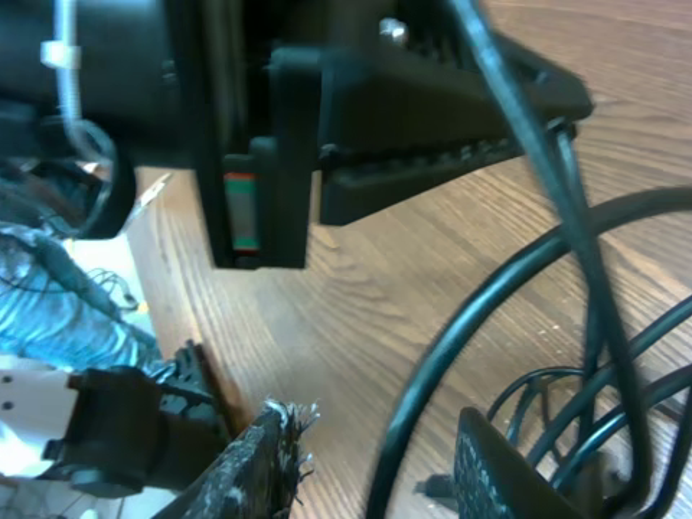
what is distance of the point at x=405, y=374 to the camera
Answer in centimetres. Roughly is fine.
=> About 40cm from the camera.
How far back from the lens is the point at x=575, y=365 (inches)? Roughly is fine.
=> 13in, roughly.
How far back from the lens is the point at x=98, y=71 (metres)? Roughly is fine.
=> Looks like 0.09m.
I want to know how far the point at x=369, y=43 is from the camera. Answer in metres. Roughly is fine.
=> It's roughly 0.09m from the lens.
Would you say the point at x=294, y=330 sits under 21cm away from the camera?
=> nope
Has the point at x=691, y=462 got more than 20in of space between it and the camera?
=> nope
